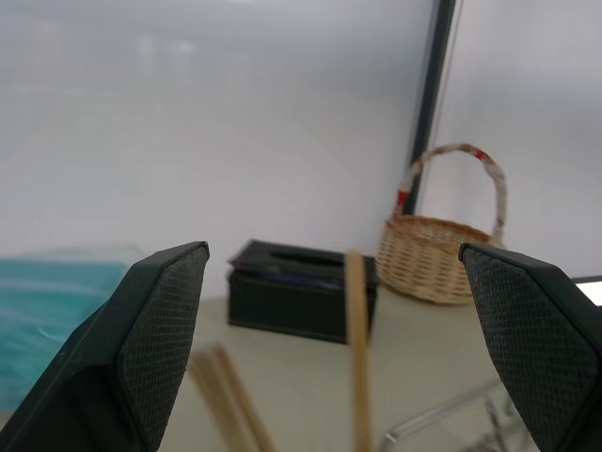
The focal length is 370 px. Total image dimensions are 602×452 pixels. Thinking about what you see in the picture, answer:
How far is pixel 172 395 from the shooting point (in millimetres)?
77

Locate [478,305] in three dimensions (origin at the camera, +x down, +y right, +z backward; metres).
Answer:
(0.020, 0.046, -0.096)

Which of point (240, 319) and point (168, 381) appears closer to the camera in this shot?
point (168, 381)

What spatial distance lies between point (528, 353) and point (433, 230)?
2.317ft

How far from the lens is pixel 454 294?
1.947 feet

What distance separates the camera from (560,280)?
72 millimetres

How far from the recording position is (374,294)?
0.478 meters

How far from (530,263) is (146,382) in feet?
0.259

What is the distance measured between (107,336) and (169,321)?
1.6 centimetres

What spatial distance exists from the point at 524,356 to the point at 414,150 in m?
0.912

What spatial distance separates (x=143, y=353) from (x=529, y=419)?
2.95 inches

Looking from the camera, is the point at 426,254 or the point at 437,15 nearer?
the point at 426,254

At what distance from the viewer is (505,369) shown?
8.2 cm

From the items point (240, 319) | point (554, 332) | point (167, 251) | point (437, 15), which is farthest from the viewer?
point (437, 15)

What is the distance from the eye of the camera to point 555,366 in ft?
0.216

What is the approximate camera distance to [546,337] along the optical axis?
0.068 m

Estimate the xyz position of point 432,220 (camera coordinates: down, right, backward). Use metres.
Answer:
(-0.016, 0.264, -0.752)

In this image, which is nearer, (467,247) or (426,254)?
(467,247)

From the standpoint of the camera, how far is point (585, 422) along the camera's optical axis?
0.061 m

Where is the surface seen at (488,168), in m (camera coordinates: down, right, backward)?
(-0.098, 0.301, -0.598)

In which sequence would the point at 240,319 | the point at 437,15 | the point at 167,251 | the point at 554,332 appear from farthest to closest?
the point at 437,15, the point at 240,319, the point at 167,251, the point at 554,332

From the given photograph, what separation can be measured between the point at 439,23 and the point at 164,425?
983 millimetres

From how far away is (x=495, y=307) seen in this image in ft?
0.283
